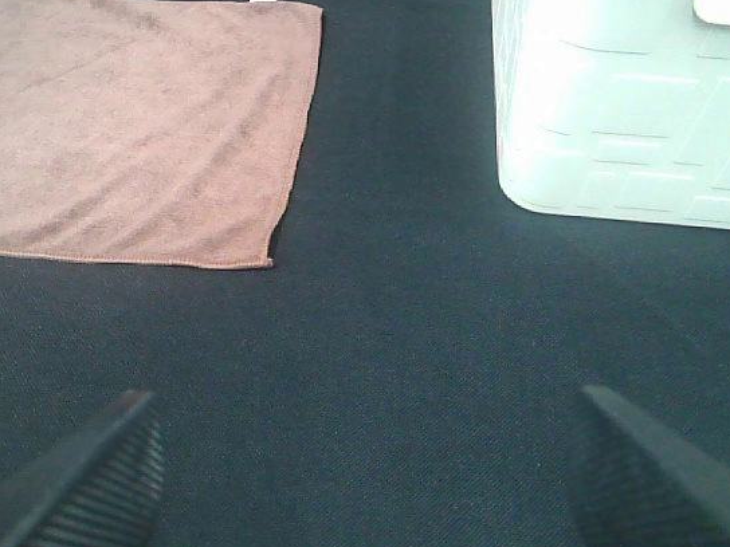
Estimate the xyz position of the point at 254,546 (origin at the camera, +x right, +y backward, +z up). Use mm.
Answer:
(-56, -342, -138)

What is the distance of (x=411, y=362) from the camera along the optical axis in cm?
40.9

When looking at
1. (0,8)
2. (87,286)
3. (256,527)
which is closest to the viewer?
(256,527)

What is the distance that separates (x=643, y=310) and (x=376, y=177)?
8.22 inches

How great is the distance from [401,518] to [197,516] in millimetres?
106

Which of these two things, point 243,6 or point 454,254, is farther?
point 243,6

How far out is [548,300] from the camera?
1.442 feet

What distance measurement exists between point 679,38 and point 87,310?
0.379 m

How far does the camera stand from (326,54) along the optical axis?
1.977 ft

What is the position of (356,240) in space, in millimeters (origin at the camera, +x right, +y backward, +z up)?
(-6, -469, 23)

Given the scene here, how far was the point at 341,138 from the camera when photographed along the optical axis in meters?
0.533

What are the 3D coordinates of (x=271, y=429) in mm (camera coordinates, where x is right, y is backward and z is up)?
(-53, -381, -88)

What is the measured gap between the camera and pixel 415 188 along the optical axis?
50.1cm

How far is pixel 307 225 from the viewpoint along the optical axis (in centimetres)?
47.7

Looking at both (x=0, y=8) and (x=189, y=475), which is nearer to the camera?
(x=189, y=475)

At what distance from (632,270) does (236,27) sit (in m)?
0.412

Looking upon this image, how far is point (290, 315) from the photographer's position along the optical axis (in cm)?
42.9

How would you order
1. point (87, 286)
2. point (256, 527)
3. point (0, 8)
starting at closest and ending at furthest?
point (256, 527)
point (87, 286)
point (0, 8)

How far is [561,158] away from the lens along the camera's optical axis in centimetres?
43.5

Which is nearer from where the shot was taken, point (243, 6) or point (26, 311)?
point (26, 311)

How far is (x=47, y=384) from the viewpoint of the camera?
396mm

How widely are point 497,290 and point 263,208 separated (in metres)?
0.176

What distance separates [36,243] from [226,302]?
143 millimetres
